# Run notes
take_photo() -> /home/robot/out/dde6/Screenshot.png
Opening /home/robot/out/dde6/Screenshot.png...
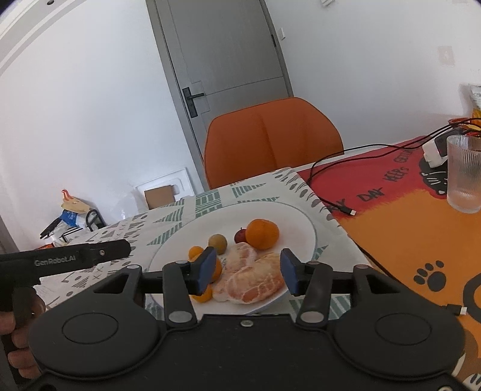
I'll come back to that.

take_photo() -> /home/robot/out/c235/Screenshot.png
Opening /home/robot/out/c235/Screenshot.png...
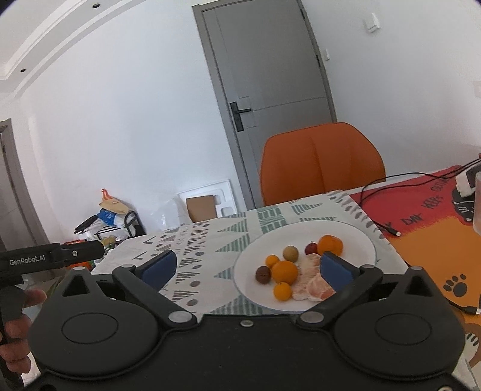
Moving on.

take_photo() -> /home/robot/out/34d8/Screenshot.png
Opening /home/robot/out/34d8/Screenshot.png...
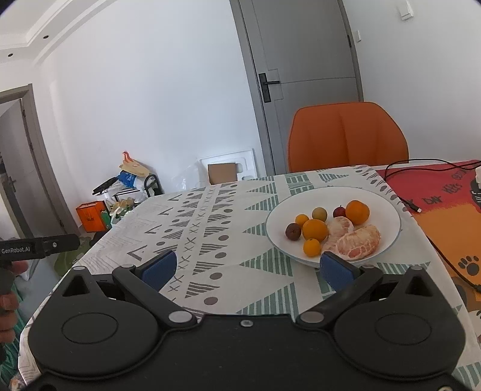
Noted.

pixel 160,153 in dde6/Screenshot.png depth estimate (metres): 1.599
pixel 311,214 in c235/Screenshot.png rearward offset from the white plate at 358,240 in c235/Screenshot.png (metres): 0.175
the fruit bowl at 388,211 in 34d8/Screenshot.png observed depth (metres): 0.294
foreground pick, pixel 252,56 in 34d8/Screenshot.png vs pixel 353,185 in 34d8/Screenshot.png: pixel 353,185 in 34d8/Screenshot.png
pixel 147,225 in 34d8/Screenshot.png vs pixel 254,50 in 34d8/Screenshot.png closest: pixel 147,225 in 34d8/Screenshot.png
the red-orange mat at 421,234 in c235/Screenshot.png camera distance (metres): 0.303
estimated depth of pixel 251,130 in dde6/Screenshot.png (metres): 0.748
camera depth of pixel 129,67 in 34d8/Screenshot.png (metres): 1.523
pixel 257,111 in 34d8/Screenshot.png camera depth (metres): 1.626
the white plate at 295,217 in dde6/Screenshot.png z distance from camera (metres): 0.274
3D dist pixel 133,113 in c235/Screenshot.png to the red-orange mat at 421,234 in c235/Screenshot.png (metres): 1.952
